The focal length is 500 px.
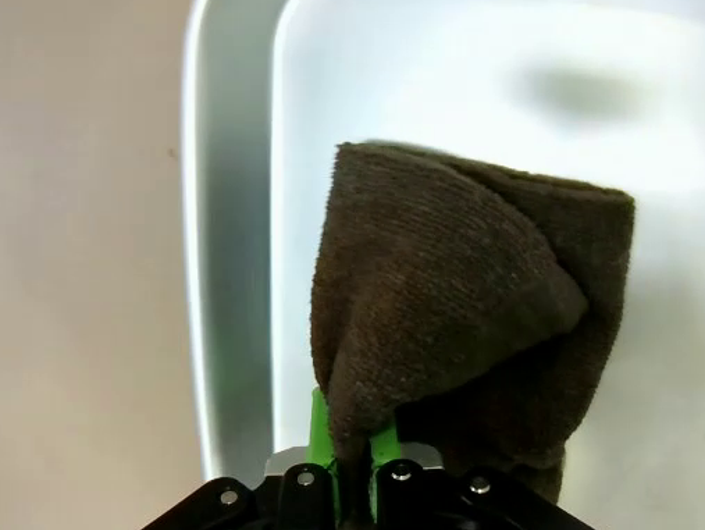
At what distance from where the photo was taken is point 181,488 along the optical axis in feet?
0.71

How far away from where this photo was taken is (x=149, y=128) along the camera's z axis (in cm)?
17.5

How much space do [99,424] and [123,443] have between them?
0.02 m

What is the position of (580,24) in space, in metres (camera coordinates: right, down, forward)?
(0.062, -0.065, 0.117)

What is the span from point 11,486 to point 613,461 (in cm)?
39.5

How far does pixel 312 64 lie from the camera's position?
0.477 feet

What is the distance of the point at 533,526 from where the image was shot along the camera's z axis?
0.08 meters

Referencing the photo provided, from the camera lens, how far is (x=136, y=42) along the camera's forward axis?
6.65 inches

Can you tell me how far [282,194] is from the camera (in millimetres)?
159

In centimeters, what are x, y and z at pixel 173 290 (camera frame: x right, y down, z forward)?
(-6.9, 1.0, 18.7)

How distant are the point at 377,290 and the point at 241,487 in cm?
5.5

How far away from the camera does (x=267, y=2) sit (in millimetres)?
137

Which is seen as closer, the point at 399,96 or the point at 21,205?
the point at 399,96

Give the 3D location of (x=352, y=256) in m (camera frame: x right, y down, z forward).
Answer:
(0.000, -0.002, 0.128)

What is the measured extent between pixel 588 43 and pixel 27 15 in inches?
9.40

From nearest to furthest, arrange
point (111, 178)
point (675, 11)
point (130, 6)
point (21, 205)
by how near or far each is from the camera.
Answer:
point (675, 11), point (130, 6), point (111, 178), point (21, 205)

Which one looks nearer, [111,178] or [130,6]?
[130,6]

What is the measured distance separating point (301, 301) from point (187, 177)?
0.180ft

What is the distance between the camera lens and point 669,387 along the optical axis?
13.0 centimetres

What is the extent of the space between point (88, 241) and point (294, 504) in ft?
0.53

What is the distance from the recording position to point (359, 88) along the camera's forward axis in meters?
0.14

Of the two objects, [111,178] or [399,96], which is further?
[111,178]

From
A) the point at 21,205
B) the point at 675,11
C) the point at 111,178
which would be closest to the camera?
the point at 675,11
